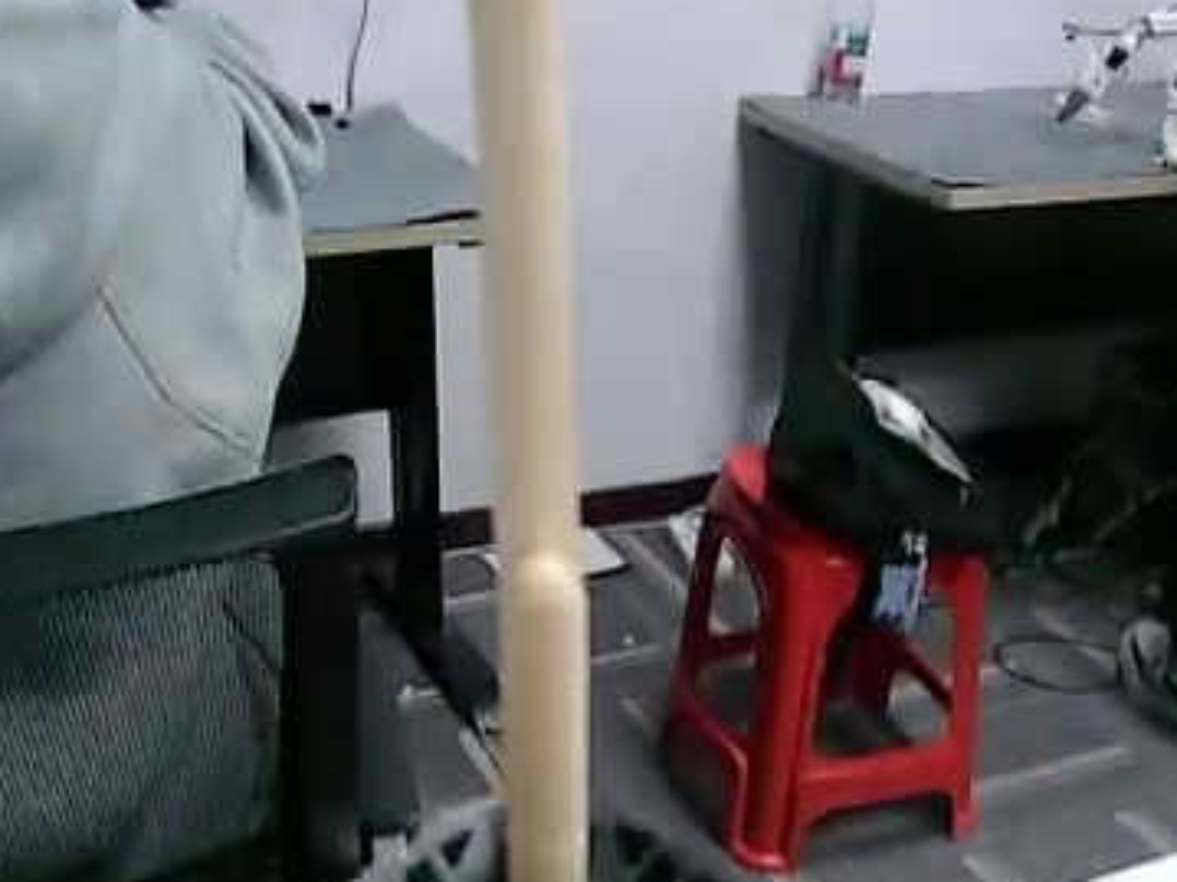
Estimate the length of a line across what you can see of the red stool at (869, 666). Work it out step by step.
True size ≈ 37.4 cm
Endpoints: (681, 655), (979, 673)
Size in pixels = √((979 - 681)² + (673 - 655)²) = 299 px
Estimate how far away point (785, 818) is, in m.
1.72
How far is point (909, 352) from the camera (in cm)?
243.7
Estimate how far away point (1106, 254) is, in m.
2.52
